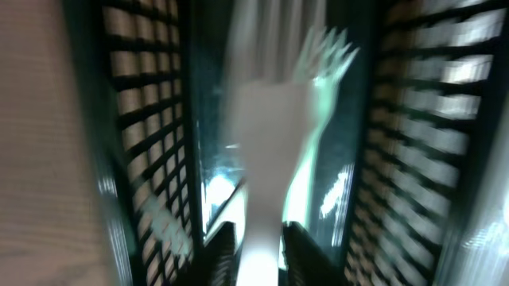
Q: which one closer to gripper, the white utensil at (x=266, y=126) or the teal fork at (x=323, y=94)? Return JSON.
A: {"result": "white utensil"}
